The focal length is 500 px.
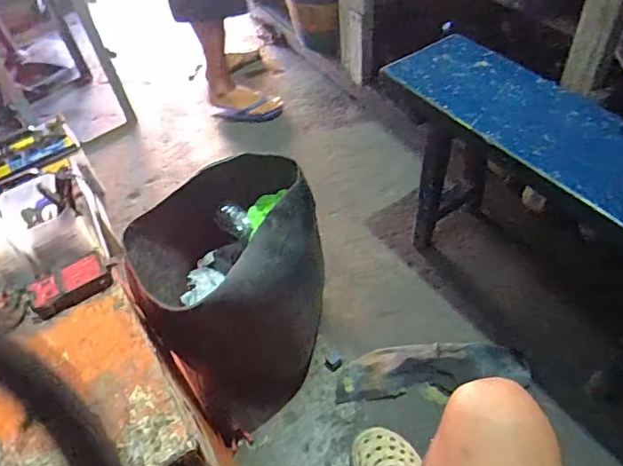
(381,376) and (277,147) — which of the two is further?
(277,147)

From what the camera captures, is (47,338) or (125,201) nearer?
(47,338)

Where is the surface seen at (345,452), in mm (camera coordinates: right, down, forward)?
(71, 451, 1033)

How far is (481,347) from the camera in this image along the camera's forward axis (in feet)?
3.626

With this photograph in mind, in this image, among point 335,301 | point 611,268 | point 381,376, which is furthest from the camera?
point 335,301

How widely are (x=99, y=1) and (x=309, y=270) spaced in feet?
7.169

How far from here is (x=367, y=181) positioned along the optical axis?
4.793 feet

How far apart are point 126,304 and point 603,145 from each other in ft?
2.677

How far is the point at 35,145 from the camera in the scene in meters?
1.461

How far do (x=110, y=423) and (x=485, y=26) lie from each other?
4.106 feet

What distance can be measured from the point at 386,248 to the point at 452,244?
17.7 cm

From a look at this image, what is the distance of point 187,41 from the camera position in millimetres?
2438

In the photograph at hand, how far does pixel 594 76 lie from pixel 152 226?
36.05 inches

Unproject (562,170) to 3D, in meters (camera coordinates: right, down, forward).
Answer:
(0.426, -0.106, 0.835)

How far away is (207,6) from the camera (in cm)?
154.5

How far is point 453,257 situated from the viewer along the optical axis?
129.6 centimetres

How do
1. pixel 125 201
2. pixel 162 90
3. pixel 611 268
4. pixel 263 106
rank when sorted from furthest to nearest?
1. pixel 162 90
2. pixel 263 106
3. pixel 125 201
4. pixel 611 268

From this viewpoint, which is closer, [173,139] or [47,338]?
[47,338]

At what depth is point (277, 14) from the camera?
1.970 m

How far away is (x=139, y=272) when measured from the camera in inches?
39.56

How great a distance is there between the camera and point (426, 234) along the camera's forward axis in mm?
1289

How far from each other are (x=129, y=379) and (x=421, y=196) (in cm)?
82.2

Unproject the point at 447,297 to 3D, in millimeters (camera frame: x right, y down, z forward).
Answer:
(350, 166, 1277)
